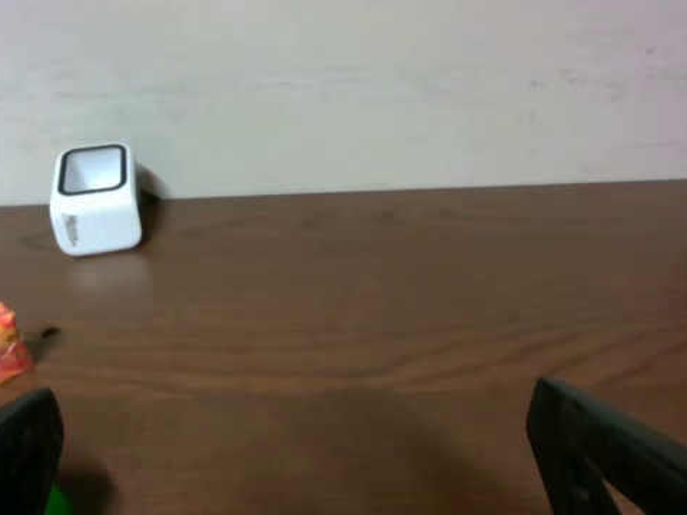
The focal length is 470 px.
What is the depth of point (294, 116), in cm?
55.2
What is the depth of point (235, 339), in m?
0.365
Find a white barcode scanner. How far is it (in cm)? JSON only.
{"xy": [95, 186], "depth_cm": 49.8}
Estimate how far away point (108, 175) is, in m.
0.508
